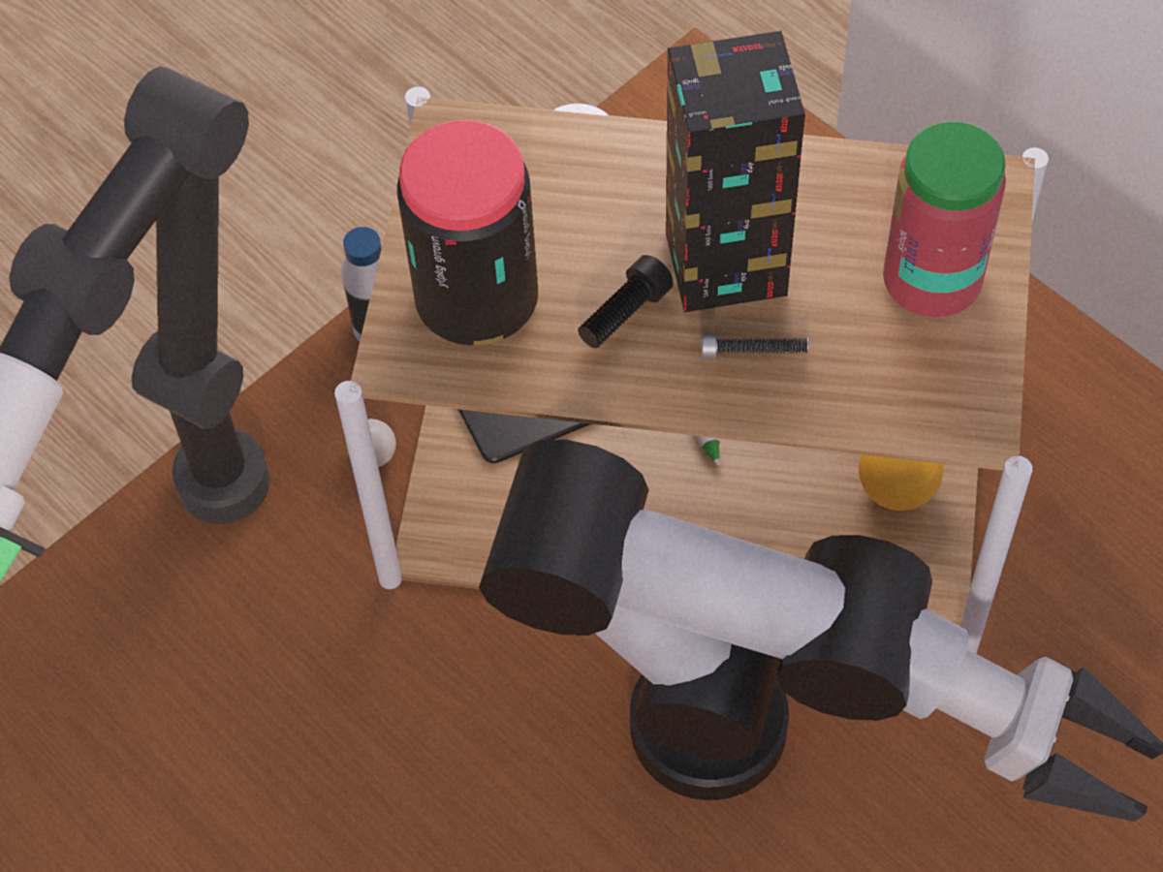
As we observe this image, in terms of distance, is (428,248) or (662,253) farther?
(662,253)

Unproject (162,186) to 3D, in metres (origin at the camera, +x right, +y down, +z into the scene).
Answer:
(-0.280, -0.166, 1.470)

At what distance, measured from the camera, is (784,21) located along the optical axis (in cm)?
285.1

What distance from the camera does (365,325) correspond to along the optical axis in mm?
1527

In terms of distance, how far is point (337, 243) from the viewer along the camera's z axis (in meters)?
2.693

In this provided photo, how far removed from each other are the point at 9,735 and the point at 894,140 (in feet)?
3.841

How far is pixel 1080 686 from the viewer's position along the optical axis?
5.066 feet

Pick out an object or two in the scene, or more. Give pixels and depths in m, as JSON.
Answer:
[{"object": "jar", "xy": [468, 232], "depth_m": 1.401}, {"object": "bolt", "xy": [750, 345], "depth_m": 1.494}]

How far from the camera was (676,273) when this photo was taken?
1528 mm

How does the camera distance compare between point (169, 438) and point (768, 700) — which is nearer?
point (768, 700)

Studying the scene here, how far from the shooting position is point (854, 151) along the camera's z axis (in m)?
1.591

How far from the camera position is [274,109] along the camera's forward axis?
9.190 feet

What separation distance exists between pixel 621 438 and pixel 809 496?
16.0 cm

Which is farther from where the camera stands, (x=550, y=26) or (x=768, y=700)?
(x=550, y=26)

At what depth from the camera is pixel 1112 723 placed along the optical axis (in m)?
1.551

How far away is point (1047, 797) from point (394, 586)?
53.2 cm

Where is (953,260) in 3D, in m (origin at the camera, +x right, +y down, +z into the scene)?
(0.245, -0.116, 1.452)

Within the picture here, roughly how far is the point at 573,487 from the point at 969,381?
28.4 cm
